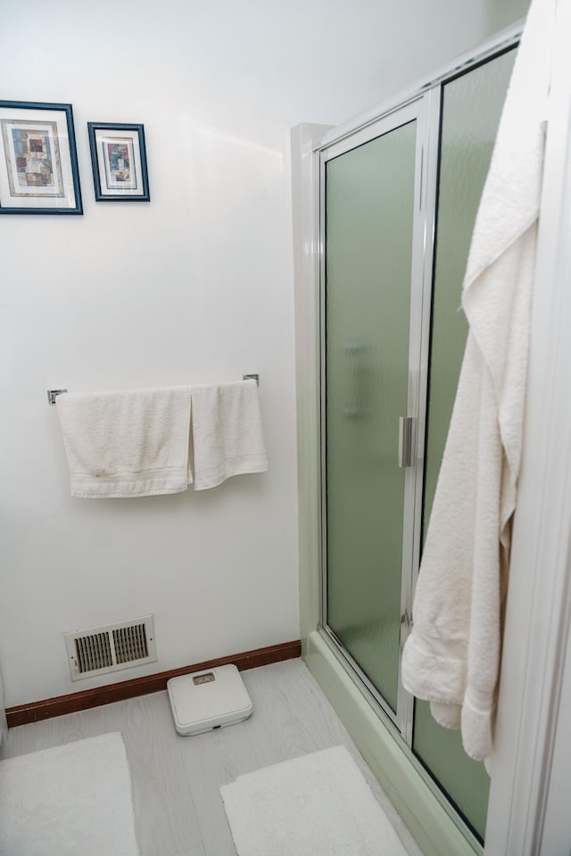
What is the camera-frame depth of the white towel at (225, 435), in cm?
178.0
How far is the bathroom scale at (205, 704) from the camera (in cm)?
186.3
